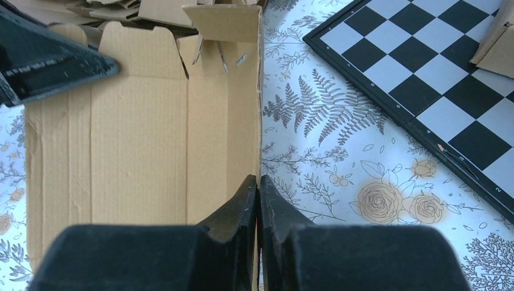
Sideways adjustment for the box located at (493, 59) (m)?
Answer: Right: 0.217 m
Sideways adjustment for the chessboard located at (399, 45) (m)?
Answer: Right: 0.155 m
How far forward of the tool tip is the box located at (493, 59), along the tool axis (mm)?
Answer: Roughly 136 mm
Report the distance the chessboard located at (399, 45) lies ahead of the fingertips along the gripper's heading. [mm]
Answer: Roughly 190 mm
